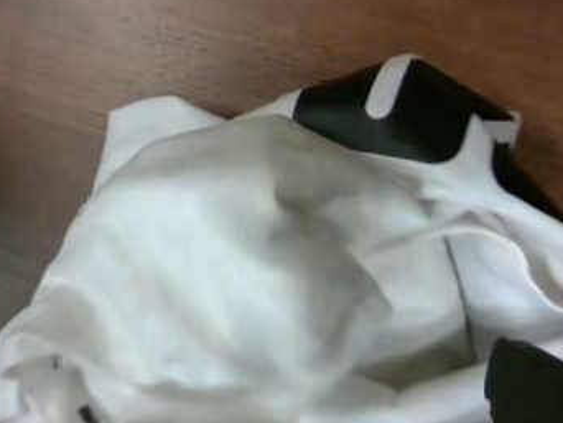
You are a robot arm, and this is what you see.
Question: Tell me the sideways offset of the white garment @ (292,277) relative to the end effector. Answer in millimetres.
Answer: Right: 15 mm.

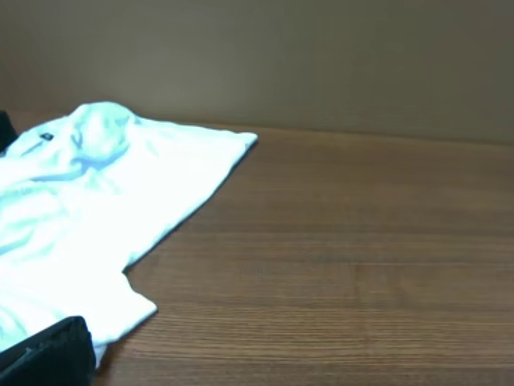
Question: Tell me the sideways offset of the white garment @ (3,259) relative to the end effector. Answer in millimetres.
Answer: Left: 234 mm.

